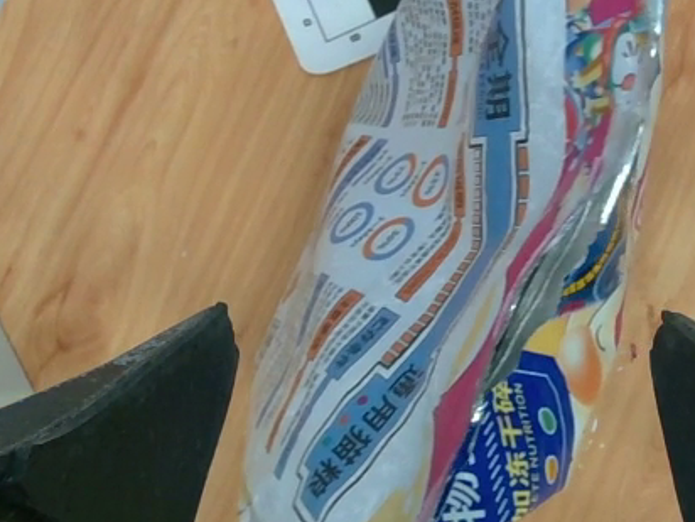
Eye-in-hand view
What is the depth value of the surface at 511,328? The depth is 17.9 centimetres.
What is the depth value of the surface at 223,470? The depth is 48.7 centimetres.
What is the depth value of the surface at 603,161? The depth is 18.4 centimetres.
